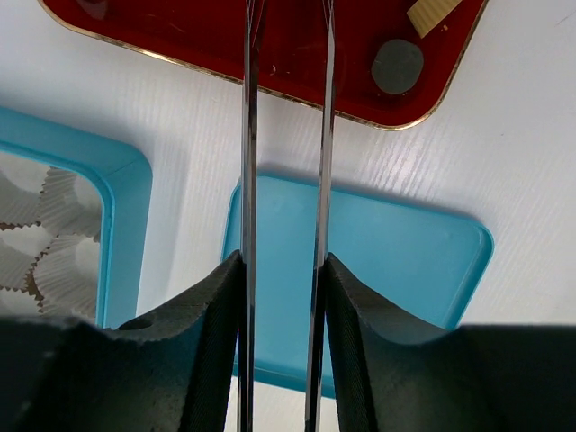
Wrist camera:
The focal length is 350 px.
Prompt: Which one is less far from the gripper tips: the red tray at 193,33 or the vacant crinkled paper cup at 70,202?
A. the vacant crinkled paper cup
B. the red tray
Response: B

